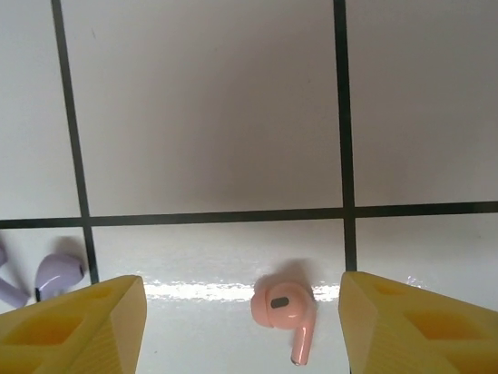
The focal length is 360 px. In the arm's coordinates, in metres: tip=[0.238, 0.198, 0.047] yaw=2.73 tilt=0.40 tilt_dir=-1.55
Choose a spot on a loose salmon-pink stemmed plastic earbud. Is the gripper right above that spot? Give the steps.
Loose salmon-pink stemmed plastic earbud: at (284, 312)
Going straight down, the gripper lands at: (259, 243)
Gap right in the picture ≈ 0.009 m
Gap up in the picture ≈ -0.024 m
Picture right, in the arm's axes = (cos(yaw), sin(yaw)) = (cos(2.73), sin(2.73)) = (-0.916, 0.400)
Picture up, in the arm's axes = (-sin(yaw), cos(yaw)) = (-0.400, -0.916)
Move = gap right × picture right + gap up × picture up = 0.009 × (-0.916, 0.400) + (-0.024) × (-0.400, -0.916) = (0.001, 0.026) m
Goal = tip + move = (0.238, 0.198) + (0.001, 0.026) = (0.239, 0.224) m
Distance to move = √(0.001² + 0.026²) = 0.026 m
Lined up (within 0.02 m)? 0.026 ≥ 0.02, so no
